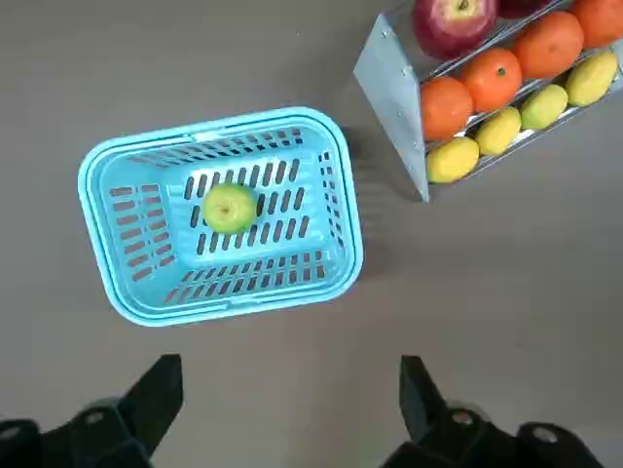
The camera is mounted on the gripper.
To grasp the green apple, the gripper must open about 82 mm.
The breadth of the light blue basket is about 322 mm.
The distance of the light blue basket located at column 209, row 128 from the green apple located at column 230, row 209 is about 152 mm.
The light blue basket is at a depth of 434 mm.
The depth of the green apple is 561 mm.
